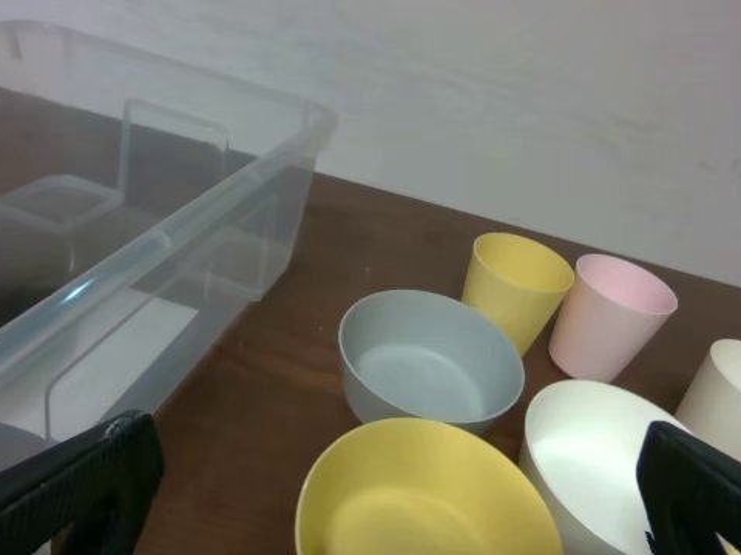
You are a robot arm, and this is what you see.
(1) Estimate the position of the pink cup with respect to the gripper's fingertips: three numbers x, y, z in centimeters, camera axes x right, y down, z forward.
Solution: 15.5, -1.4, 24.6
